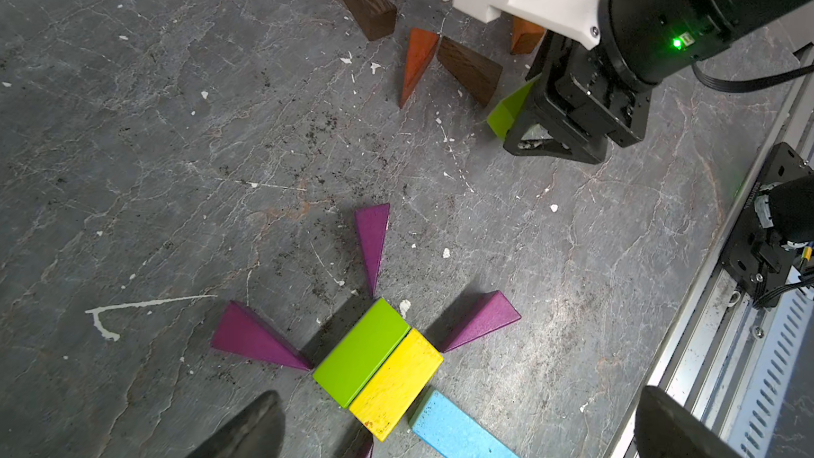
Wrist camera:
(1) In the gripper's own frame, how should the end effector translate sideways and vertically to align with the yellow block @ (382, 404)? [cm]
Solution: The sideways and vertical offset from the gripper's axis to the yellow block @ (382, 404) is 4.9 centimeters to the left and 11.2 centimeters down.
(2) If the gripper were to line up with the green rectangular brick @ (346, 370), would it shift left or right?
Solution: Left, judging by the image.
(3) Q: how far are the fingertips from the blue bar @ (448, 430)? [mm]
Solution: Close to 171 millimeters.
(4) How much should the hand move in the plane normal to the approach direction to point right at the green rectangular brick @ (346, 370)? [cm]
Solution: The gripper should go 7.0 centimeters to the left and 9.4 centimeters down.
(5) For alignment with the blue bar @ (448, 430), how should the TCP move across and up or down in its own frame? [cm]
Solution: In the end effector's frame, pointing the fingers straight at the blue bar @ (448, 430) calls for a shift of 0.7 centimeters to the left and 14.5 centimeters down.
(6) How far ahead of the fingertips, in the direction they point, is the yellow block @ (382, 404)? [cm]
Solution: 8.5 centimeters or so.
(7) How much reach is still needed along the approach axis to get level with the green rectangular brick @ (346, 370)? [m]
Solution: Approx. 0.093 meters.
